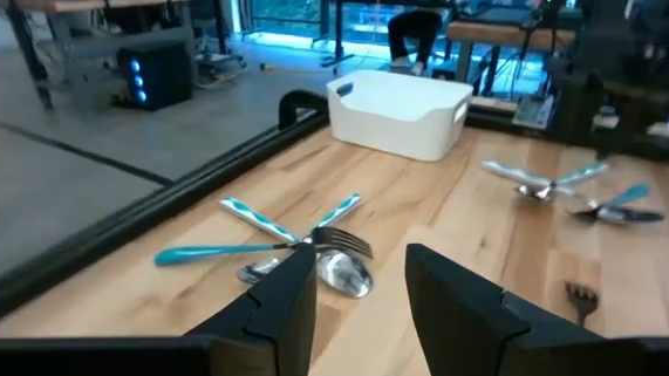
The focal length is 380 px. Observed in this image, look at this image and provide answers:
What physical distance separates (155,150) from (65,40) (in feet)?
3.628

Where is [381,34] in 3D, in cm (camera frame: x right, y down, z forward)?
(55.8, -183.8, 458.4)

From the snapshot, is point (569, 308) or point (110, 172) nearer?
point (569, 308)

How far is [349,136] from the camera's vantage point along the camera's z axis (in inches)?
22.74

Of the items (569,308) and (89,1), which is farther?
(89,1)

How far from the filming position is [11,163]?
7.573ft

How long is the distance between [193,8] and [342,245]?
4200 millimetres

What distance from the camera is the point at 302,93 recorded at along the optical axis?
0.656 metres

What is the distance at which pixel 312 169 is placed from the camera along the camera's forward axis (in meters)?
0.513

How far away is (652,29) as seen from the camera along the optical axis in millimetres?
386

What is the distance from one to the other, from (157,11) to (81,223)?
2413 mm

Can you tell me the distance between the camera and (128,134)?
8.928 ft

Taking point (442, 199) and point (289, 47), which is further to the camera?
point (289, 47)

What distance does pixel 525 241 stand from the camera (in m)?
0.383

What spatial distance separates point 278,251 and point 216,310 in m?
0.085

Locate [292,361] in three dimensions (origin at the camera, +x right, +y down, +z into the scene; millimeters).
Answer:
(-8, 33, 70)

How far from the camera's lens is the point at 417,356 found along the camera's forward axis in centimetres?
26.7

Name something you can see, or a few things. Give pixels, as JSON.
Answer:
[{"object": "white tray", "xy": [398, 114]}]
